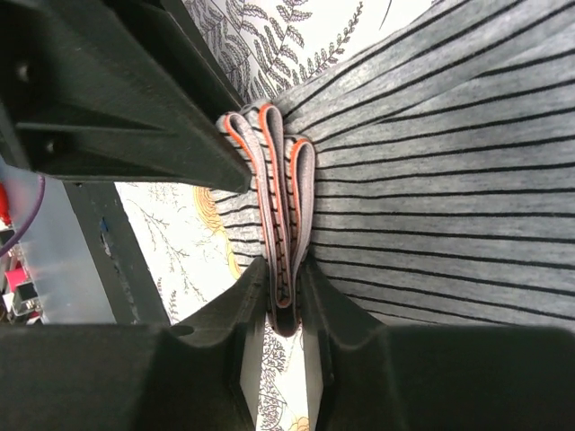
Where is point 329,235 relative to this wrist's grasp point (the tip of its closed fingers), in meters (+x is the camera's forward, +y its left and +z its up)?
(-0.018, -0.017, 0.013)

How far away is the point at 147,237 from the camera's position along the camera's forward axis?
265 mm

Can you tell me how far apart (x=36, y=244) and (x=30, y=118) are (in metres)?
0.538

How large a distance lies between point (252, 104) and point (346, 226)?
5.6cm

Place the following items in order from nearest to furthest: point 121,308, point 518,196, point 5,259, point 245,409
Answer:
point 245,409, point 518,196, point 121,308, point 5,259

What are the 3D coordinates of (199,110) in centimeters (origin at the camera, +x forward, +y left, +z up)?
(12.2, 3.1, 3.8)

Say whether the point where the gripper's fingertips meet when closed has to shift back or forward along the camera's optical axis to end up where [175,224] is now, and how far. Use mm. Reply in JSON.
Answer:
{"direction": "forward", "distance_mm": 82}

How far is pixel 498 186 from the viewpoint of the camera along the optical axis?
3.67 inches

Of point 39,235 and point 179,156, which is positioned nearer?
point 179,156

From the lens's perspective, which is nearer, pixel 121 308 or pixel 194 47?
pixel 194 47

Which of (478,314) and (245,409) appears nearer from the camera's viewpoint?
(245,409)

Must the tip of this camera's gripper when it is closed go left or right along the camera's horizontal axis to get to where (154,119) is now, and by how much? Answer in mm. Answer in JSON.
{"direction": "left", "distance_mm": 44}

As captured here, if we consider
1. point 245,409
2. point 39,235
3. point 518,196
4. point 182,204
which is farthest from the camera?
point 39,235

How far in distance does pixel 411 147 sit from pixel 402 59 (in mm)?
27

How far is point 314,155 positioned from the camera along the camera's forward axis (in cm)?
12.6

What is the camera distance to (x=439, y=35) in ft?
0.325

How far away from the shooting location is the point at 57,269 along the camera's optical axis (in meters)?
0.490

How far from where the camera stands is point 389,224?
11.5cm

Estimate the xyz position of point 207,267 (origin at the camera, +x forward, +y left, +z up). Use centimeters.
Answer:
(21.6, 4.9, -2.9)

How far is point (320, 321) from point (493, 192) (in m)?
0.058

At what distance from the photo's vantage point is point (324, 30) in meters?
0.127

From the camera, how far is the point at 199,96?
14.2 cm

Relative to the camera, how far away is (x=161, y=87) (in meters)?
0.111

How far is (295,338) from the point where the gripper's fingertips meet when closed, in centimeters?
4.8

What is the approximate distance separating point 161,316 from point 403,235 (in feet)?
0.748

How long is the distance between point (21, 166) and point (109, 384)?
12.7cm

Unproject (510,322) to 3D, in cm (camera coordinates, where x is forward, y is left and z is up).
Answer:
(9.8, -6.3, -2.9)
